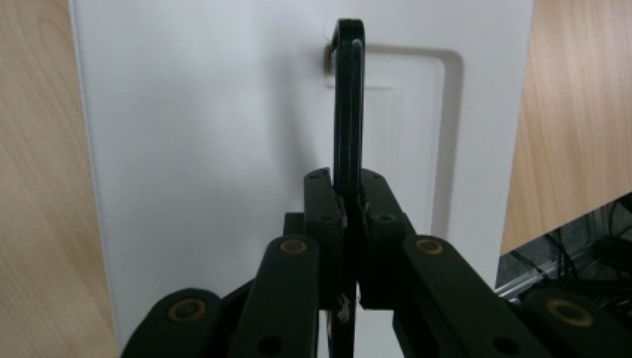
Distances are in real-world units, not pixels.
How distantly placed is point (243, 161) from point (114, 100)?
0.261 ft

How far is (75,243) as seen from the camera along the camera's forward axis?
0.620 feet

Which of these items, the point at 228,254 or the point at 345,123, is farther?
the point at 228,254

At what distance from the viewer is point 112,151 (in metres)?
0.186

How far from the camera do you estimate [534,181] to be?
0.852 feet

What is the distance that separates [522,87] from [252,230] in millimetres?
221

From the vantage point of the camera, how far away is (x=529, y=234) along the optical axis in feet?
0.878

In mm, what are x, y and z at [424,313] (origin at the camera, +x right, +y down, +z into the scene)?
(21, 26, 61)

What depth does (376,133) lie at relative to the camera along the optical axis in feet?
0.722

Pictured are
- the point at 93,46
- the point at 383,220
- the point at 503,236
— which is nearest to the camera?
the point at 383,220

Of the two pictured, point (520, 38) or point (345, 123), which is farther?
point (520, 38)

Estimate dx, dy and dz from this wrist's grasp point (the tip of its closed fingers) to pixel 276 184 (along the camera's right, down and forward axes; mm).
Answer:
(-34, -3, 97)

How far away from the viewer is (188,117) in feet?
0.629

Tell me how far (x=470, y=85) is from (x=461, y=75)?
1.0cm

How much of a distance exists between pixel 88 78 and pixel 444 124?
0.225 meters

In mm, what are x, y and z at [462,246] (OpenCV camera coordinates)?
(112, 52, 246)

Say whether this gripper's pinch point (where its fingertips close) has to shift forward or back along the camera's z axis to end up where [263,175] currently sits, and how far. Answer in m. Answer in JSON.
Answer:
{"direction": "forward", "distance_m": 0.095}

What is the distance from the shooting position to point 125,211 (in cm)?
19.2

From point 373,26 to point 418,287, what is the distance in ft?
0.611

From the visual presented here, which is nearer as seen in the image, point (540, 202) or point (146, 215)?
point (146, 215)

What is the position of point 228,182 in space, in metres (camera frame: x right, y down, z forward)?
(-0.054, 0.003, 0.203)

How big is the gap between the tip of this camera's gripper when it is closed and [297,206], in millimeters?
105

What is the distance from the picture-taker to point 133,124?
0.610ft

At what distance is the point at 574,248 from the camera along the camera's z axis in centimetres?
113.4

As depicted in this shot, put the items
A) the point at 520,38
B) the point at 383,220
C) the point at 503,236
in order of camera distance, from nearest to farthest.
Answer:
1. the point at 383,220
2. the point at 520,38
3. the point at 503,236

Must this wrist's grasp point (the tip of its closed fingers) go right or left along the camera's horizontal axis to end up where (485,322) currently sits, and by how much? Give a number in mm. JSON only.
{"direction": "right", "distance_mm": 18}

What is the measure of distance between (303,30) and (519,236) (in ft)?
0.766
